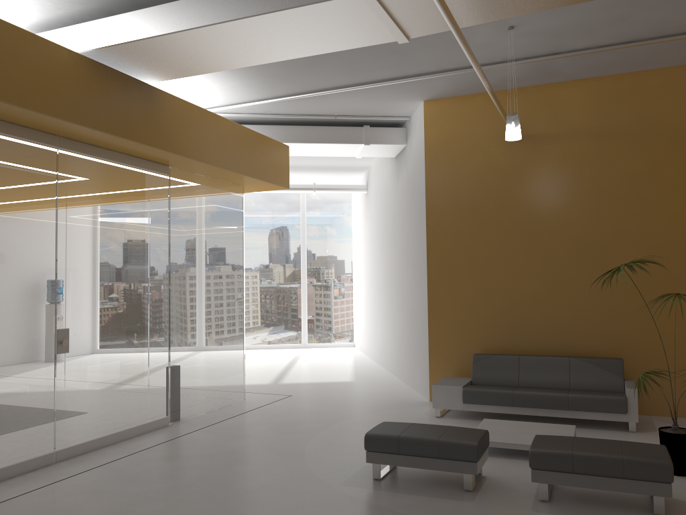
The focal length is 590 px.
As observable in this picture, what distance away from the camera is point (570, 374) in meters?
7.62

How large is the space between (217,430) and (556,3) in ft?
18.9

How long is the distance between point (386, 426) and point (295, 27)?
12.1 ft

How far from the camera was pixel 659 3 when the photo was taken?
596cm

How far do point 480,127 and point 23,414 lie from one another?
6760mm

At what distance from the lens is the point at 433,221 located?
887 cm

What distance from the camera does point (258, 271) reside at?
1658cm

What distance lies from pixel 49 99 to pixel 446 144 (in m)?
5.43

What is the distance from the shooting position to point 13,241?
5567 millimetres

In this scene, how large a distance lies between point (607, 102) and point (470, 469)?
551 centimetres

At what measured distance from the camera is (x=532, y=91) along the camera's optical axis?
8374mm

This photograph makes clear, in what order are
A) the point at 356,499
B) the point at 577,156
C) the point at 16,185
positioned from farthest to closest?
1. the point at 577,156
2. the point at 16,185
3. the point at 356,499

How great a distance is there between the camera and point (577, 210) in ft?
26.5

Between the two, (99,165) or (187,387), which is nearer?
(99,165)

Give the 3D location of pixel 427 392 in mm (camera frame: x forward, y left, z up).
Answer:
(8920, -1262, -2027)

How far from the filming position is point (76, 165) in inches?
247

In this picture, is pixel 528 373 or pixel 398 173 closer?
pixel 528 373

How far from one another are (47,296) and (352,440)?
3532 mm

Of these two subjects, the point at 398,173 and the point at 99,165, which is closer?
the point at 99,165

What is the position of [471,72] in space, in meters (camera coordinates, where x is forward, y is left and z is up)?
(7.83, -1.70, 2.43)

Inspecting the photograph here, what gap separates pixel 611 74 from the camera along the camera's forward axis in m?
7.95

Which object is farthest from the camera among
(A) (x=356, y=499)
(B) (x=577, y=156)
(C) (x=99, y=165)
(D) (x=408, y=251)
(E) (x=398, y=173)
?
(E) (x=398, y=173)

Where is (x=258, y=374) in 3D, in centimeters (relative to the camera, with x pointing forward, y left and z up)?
(1172, 167, -231)
